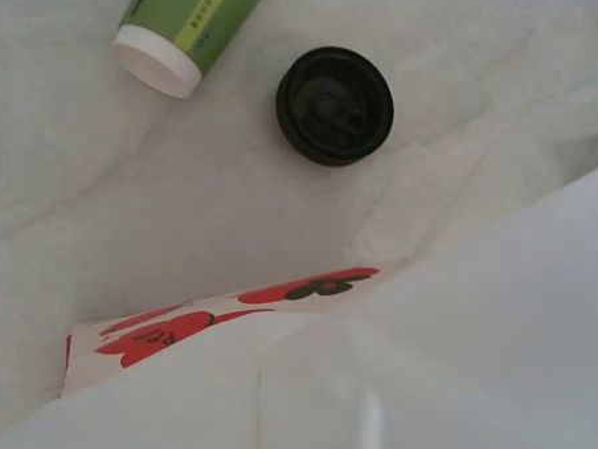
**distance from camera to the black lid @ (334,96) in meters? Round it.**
~0.41 metres.

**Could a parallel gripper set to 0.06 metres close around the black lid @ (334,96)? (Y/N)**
N.

